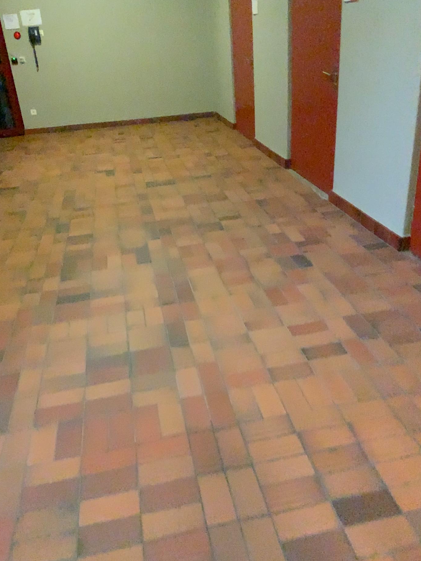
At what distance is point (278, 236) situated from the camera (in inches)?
142

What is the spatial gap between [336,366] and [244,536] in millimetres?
925

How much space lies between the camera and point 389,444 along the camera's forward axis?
1793 millimetres

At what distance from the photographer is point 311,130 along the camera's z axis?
443 cm

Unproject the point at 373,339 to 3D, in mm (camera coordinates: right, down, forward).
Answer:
(789, 284, 2375)

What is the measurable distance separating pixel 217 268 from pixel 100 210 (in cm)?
165

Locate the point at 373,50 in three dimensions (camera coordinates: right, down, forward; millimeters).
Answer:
(1061, -1502, 3159)

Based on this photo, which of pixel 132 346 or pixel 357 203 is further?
pixel 357 203

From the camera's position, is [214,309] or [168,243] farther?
[168,243]

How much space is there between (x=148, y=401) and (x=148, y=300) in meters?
0.87

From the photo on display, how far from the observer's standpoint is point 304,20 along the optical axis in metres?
4.26

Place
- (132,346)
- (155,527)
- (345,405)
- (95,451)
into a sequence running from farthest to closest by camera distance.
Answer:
(132,346)
(345,405)
(95,451)
(155,527)

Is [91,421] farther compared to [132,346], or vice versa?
[132,346]

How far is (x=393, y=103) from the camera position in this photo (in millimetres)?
3010

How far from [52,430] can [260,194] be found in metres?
3.10

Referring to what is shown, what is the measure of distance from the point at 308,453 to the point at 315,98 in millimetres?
3364

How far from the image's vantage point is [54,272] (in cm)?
326

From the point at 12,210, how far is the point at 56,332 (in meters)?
2.36

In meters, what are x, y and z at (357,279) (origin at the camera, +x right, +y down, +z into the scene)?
(0.88, -0.01, 2.92)

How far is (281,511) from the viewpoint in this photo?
1.57 meters

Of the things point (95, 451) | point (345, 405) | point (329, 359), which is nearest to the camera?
point (95, 451)

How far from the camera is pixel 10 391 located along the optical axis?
2.19 metres

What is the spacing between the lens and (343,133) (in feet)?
12.4
